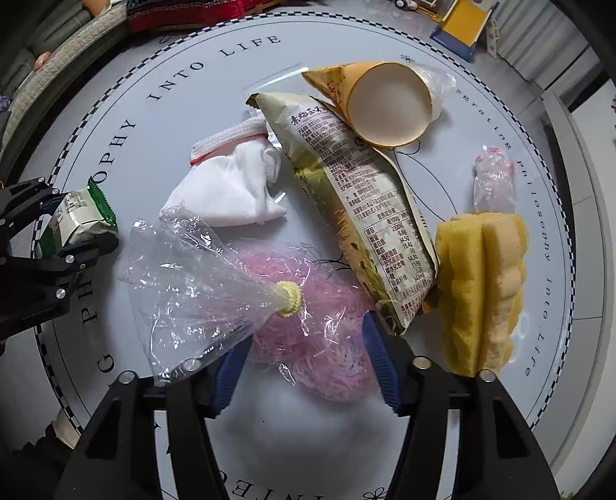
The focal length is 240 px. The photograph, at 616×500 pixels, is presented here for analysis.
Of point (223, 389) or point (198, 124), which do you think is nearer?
point (223, 389)

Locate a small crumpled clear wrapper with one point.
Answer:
(495, 177)

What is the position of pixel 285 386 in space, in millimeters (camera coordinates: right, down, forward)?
(-15, 86, 143)

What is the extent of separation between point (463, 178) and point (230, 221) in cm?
22.1

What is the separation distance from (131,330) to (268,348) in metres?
0.108

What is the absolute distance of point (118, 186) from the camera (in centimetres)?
15.6

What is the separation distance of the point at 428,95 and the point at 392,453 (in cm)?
25.8

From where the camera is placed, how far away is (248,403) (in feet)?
0.453

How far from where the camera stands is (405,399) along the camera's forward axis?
0.062 metres

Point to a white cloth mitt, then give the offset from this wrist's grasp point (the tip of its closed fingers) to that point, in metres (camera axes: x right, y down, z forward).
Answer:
[231,185], offset (-0.050, -0.085, 0.014)

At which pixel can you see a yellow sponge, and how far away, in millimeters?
[481, 292], 96 millimeters

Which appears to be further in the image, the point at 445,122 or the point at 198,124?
the point at 445,122

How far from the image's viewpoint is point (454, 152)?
0.198 metres

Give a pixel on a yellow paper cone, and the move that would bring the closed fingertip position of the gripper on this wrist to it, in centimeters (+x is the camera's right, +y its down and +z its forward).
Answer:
[389, 104], offset (4.4, -12.1, -2.6)

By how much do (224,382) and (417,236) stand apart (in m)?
0.114

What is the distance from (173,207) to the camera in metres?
0.125

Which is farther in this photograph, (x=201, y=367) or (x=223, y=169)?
(x=223, y=169)

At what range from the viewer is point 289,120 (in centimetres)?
12.5

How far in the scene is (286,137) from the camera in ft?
0.433

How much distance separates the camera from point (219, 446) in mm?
127

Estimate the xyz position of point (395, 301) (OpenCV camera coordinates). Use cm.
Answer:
(4.4, 2.1, 11.2)

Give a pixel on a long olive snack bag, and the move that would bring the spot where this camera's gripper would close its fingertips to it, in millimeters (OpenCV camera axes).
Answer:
(347, 200), offset (20, -68, -5)
